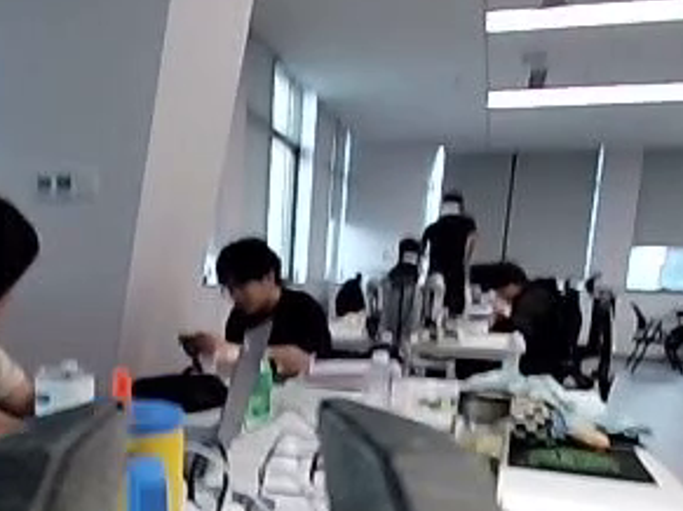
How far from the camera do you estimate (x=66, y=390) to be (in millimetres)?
952

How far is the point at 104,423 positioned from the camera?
0.265ft

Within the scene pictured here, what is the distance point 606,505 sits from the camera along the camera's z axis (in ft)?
3.60

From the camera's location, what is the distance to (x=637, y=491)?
3.902 ft

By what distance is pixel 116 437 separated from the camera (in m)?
0.09

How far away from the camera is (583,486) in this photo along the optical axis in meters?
1.20

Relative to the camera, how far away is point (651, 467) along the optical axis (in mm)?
1358
